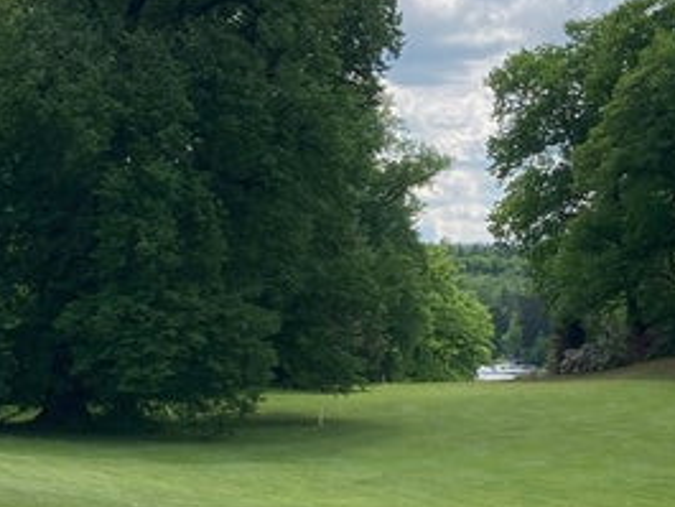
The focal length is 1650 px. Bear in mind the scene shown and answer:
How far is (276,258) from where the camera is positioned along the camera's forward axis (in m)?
40.6

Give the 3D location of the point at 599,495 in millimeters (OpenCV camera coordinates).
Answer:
(4466, 4128, 27877)

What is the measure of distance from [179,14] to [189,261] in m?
6.79

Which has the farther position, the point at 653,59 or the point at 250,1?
the point at 653,59

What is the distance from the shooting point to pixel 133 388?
36.9m

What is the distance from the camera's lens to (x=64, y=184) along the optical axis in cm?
3896

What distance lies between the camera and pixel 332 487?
27.8 m

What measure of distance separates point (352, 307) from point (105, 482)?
1696 centimetres

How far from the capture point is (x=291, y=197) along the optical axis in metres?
39.6

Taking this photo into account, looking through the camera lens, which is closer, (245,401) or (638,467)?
(638,467)

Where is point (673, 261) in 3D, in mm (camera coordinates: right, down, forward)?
(12092, 267, 58820)

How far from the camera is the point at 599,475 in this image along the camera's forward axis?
3119 centimetres

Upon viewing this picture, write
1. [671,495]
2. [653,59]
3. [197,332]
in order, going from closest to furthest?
[671,495], [197,332], [653,59]

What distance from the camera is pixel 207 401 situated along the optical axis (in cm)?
3937

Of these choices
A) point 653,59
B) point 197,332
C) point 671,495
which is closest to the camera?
point 671,495

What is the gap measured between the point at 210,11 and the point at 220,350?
9.18 meters

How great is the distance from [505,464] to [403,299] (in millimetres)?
21931

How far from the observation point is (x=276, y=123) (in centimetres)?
3949

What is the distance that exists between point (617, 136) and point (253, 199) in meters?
20.3

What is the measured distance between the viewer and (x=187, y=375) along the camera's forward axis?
3746 centimetres

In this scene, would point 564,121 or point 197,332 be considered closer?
point 197,332

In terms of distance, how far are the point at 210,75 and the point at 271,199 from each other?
3.32m

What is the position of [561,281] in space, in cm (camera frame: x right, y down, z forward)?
(814, 101, 5967)
